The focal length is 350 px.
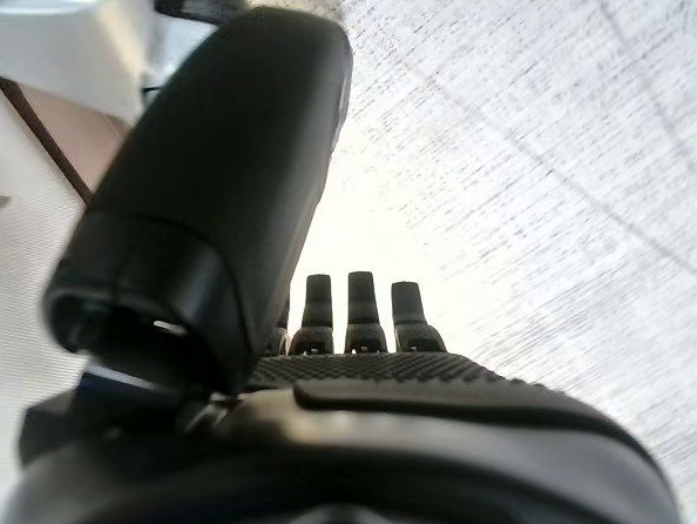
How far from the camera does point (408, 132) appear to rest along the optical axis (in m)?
0.553

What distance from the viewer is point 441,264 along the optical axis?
0.601m

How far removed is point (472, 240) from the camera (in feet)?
1.940

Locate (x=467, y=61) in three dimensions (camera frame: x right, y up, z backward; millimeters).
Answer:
(168, 286, -529)

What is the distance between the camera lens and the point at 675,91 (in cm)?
54.0

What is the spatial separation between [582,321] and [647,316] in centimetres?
9.7

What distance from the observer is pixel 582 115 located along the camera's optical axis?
54.8cm

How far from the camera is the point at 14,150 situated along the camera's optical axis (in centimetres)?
33.4

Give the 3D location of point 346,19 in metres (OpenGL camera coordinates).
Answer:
(-0.004, 0.349, -0.515)

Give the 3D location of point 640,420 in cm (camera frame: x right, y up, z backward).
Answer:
(49.3, -26.9, -64.7)

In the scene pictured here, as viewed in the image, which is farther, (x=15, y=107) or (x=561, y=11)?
(x=561, y=11)

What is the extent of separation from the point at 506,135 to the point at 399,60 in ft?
0.633

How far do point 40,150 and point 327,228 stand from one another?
0.384 m

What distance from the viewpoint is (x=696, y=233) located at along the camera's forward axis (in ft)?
1.920

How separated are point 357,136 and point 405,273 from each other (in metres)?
0.233

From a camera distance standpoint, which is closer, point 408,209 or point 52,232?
point 52,232

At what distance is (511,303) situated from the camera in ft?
2.004

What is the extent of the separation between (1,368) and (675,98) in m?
0.867

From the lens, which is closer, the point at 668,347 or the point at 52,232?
the point at 52,232

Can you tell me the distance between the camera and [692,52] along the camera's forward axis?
1.733 ft

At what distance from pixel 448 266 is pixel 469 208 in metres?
0.097
